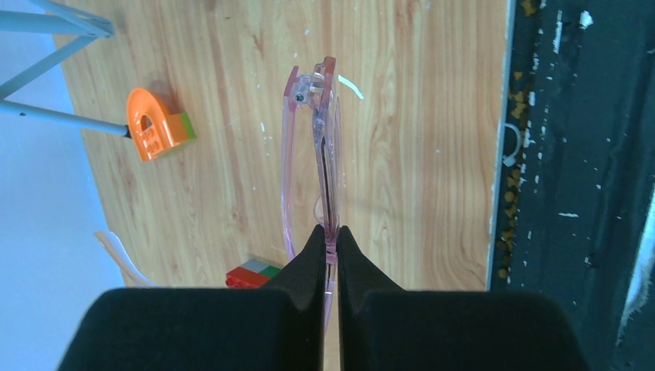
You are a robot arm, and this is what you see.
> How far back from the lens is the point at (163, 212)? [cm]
50.6 centimetres
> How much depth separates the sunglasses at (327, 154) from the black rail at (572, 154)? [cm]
6.3 centimetres
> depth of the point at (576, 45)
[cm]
17.1 centimetres
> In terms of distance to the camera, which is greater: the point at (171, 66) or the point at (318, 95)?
the point at (171, 66)
